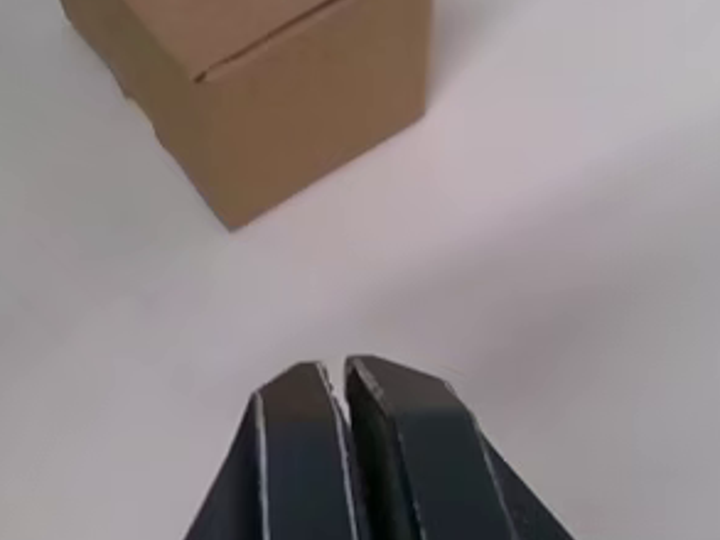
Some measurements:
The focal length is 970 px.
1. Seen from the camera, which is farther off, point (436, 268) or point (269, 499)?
point (436, 268)
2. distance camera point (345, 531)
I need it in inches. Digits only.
2.6
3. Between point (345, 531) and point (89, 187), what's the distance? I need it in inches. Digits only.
8.4
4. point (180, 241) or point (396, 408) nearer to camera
point (396, 408)
